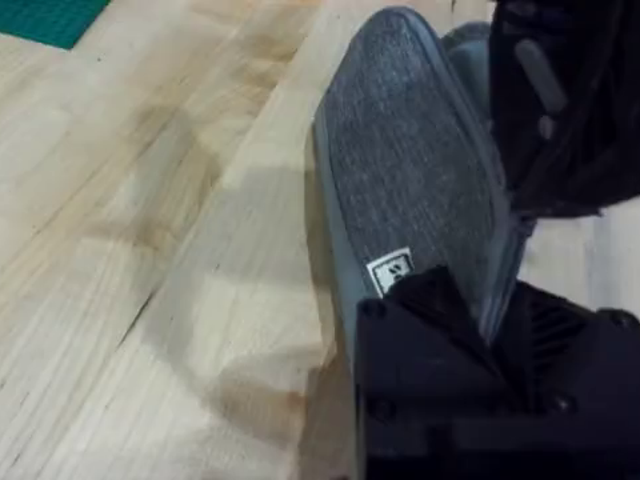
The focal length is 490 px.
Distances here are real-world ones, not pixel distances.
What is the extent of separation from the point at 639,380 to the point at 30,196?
279mm

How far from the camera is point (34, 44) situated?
325 mm

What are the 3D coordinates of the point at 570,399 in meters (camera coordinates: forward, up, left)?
(0.124, -0.042, -0.066)

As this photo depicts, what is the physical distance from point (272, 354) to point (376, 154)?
4.17 inches

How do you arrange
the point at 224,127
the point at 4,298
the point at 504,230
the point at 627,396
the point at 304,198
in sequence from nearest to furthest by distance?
the point at 627,396
the point at 504,230
the point at 4,298
the point at 304,198
the point at 224,127

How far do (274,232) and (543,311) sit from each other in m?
0.154

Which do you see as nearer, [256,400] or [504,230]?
[504,230]

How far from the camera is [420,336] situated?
144mm

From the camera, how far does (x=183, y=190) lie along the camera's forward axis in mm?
279

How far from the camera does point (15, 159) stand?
0.273 m

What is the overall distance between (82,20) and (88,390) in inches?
10.21

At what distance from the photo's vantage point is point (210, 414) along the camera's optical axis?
0.700 ft

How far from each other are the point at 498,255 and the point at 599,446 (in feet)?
0.257

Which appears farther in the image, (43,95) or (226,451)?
(43,95)

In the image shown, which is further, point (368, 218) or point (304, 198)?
point (304, 198)

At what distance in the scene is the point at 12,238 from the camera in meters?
0.246

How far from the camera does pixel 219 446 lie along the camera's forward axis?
20.7cm

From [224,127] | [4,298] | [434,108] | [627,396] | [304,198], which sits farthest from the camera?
[224,127]

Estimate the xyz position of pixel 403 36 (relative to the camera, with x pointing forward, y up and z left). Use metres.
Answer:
(0.223, 0.094, -0.039)

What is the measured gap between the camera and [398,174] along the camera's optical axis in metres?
0.206

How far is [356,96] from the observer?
0.750ft

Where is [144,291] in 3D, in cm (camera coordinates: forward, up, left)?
(24.1, -2.5, 8.5)

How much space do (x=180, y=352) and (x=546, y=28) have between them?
193 millimetres
